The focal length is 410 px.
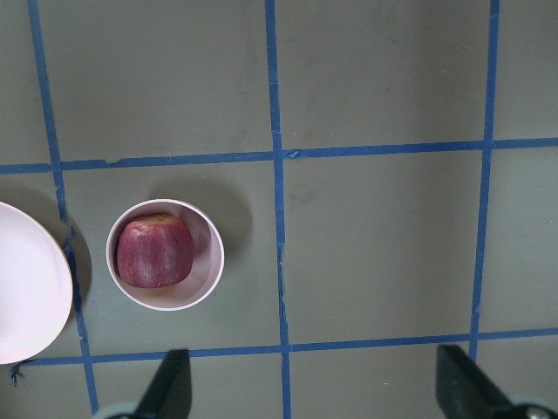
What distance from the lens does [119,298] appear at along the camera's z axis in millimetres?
472

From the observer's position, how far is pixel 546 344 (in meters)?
0.501

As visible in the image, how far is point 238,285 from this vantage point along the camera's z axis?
1.553ft

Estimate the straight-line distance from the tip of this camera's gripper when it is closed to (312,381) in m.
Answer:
0.376

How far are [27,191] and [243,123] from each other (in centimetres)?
24.8

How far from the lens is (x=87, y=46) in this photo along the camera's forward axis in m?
0.414

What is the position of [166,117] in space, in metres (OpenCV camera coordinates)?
(-0.120, -0.099, 0.431)

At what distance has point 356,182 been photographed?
45.1 centimetres

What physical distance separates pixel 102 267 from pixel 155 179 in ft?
0.397

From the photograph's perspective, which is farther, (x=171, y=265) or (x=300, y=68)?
(x=300, y=68)

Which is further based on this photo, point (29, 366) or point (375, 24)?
point (29, 366)

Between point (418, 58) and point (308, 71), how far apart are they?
0.385ft

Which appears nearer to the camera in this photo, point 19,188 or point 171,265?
point 171,265

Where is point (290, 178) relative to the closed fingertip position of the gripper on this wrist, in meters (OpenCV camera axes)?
(0.000, -0.094, 0.288)

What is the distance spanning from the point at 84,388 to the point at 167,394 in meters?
0.461

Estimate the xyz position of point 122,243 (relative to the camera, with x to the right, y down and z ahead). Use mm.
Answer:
(-155, 32, 398)

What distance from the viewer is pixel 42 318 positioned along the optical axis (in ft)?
1.511

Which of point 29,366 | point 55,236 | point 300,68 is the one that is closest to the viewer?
point 300,68

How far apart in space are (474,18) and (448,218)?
0.213 metres

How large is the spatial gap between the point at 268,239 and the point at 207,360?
0.557 feet

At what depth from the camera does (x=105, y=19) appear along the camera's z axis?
409mm

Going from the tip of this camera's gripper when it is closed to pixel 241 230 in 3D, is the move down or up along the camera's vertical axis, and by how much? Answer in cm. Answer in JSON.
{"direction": "up", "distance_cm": 3.6}

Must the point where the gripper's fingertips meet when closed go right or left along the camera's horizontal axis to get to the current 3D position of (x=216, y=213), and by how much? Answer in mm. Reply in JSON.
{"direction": "left", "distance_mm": 83}

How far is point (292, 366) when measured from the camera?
1.629ft

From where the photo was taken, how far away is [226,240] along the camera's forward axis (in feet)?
1.516

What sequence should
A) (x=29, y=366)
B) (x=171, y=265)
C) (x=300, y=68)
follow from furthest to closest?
(x=29, y=366), (x=300, y=68), (x=171, y=265)

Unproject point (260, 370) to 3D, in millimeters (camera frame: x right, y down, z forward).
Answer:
(-24, 196, 497)
